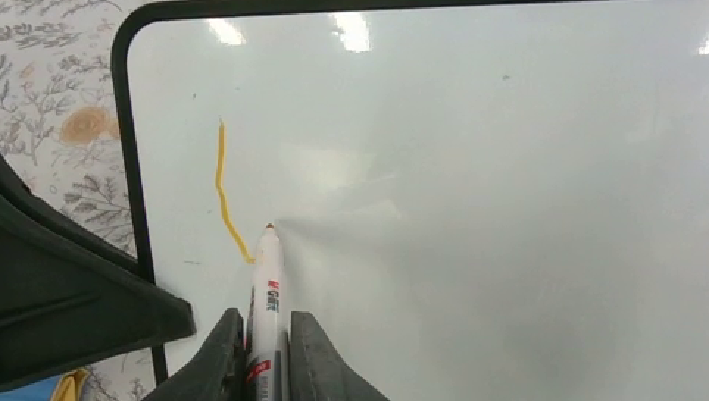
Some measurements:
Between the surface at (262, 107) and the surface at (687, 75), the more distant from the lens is the surface at (262, 107).
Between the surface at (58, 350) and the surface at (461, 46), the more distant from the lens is the surface at (58, 350).
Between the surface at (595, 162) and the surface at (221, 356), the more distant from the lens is the surface at (595, 162).
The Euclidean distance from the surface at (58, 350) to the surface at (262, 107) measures 11.4 cm.
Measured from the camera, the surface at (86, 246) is 22.5 cm away.
